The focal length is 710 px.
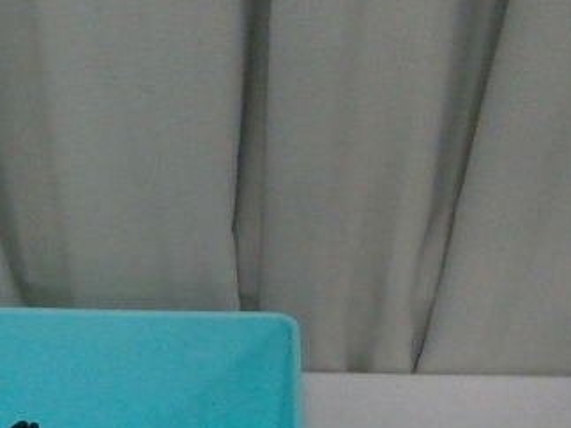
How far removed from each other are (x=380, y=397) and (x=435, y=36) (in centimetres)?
24.2

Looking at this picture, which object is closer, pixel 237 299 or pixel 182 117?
pixel 182 117

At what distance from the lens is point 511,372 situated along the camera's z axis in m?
0.506

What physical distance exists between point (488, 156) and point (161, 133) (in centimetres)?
18.4

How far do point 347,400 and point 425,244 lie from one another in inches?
4.74

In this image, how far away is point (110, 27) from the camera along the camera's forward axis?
0.362 metres

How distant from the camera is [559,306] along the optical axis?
46.7 centimetres

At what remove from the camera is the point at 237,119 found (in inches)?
15.32

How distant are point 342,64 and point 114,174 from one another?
0.141 meters

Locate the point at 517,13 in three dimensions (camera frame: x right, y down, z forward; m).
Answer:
(0.117, -0.100, 0.371)

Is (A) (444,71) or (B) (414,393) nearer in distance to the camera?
(A) (444,71)

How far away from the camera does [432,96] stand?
0.398 metres

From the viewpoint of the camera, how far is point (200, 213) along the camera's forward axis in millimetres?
414

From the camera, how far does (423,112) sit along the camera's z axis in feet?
1.317

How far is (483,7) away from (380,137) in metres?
0.086

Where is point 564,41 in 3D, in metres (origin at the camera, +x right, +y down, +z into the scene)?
(0.141, -0.086, 0.370)

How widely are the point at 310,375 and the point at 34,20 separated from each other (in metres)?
0.293

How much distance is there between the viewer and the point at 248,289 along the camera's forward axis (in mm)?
460

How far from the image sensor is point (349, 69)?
38.2 centimetres

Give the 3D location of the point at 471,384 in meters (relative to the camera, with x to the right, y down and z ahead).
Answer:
(0.132, 0.122, 0.499)

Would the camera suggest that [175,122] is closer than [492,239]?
Yes
